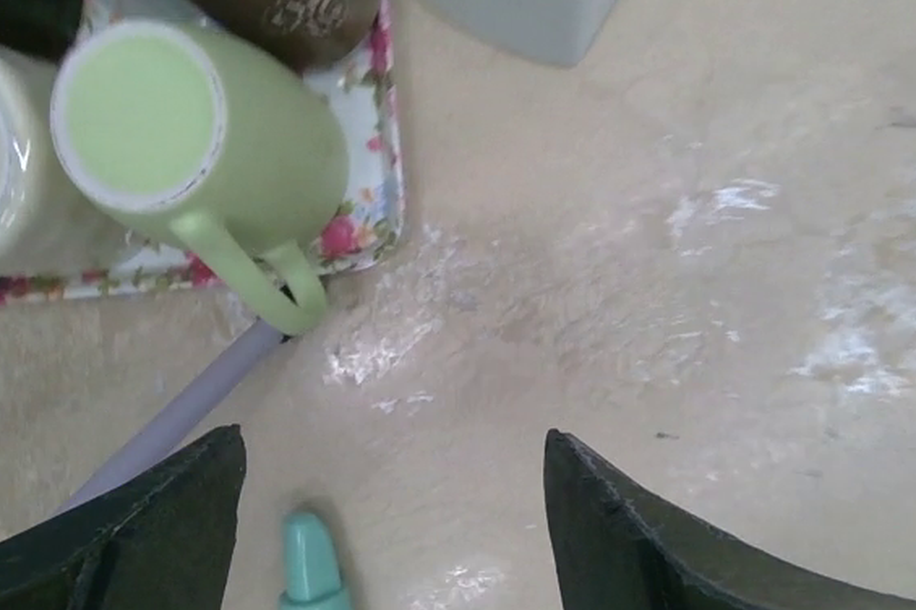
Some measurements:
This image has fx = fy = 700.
In the camera view, is neither 'the gripper is left of the green mug at (203, 148)' nor 'the green mug at (203, 148) is right of the gripper' false?
Answer: no
Which direction, left or right, do you sweep the green mug at (203, 148) to get it farther from the gripper, as the camera sees it?
Answer: left
